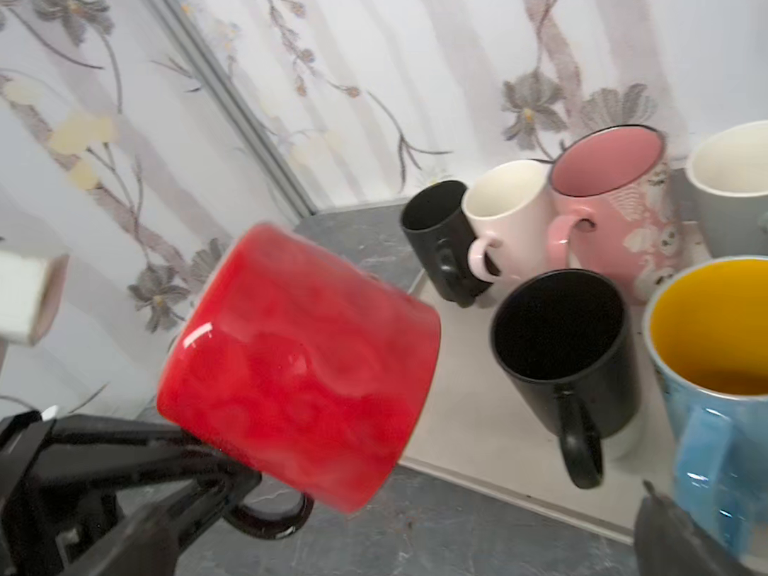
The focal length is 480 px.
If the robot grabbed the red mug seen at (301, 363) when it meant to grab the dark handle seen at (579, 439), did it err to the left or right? Left
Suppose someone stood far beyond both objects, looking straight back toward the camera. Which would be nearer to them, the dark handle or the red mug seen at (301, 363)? The dark handle
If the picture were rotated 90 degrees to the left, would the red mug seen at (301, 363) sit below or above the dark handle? Below
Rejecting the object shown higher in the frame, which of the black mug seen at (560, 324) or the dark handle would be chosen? The dark handle
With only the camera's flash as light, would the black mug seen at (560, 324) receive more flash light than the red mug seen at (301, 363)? No
